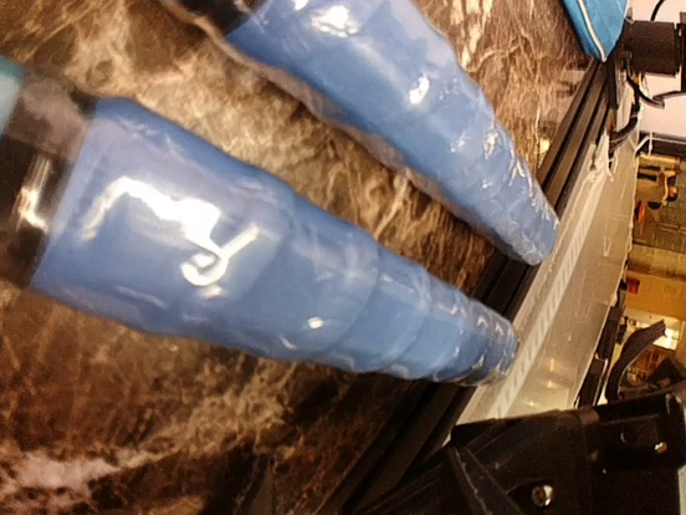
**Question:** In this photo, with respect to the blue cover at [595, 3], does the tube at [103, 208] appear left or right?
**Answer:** left

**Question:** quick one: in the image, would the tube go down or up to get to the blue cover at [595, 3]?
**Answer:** up

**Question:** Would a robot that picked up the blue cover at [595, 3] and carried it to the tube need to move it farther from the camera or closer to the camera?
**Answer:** closer

